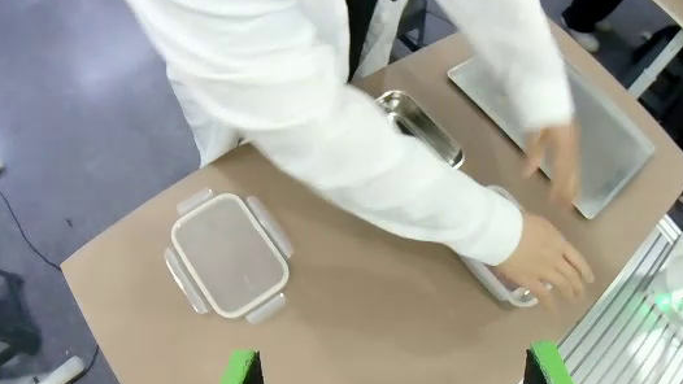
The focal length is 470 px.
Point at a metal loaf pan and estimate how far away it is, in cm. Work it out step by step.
Location: (404, 113)
Edges: (384, 93), (459, 165)
Size in the image = √((459 − 384)² + (165 − 93)²) = 104 px
Real size ≈ 18.4 cm
Distance from the camera = focal length × real size ÷ size in the image = 470 × 18.4 ÷ 104 = 83.2 cm
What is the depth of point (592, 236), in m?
0.834
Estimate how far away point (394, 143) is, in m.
0.514
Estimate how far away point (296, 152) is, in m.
0.494
